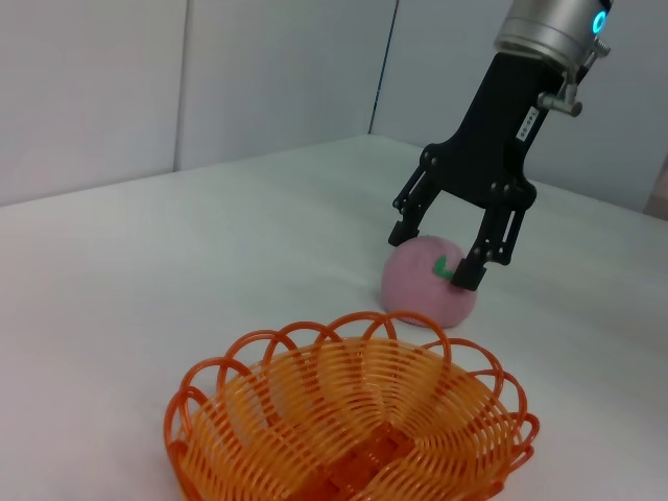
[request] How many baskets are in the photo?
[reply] There is one basket.
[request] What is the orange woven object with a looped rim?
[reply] A basket.
[request] Less than 100 centimetres between the lens and the pale wall at (209, 82)? (yes/no)
[reply] yes
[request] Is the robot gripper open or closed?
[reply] It is open.
